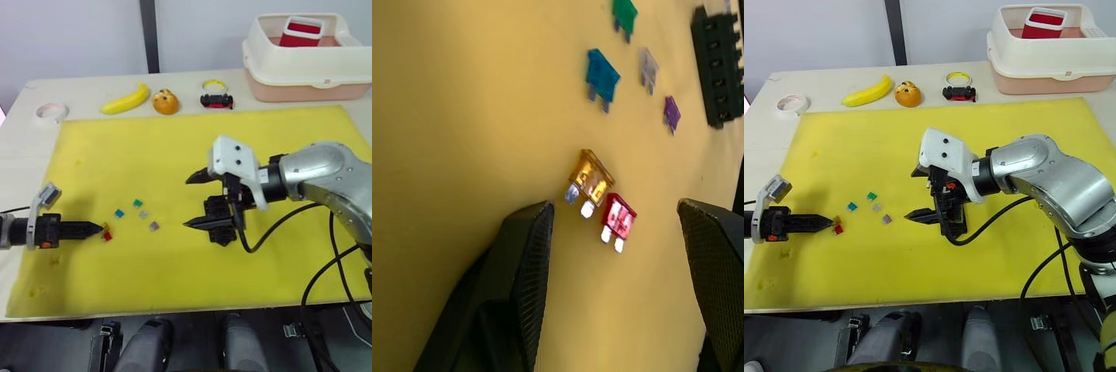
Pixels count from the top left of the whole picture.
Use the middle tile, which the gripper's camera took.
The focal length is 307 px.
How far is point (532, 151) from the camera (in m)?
0.090
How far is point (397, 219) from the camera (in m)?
0.060
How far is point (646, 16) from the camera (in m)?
0.178
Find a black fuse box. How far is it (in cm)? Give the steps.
Location: (718, 64)
Opposite edges: (697, 69), (738, 63)
Size in pixels = sqrt((738 - 697)^2 + (69 - 63)^2) = 41 px
Physical size ≈ 3.2 cm
Distance = focal length * physical size / size in pixels = 307 * 3.2 / 41 = 24.0 cm
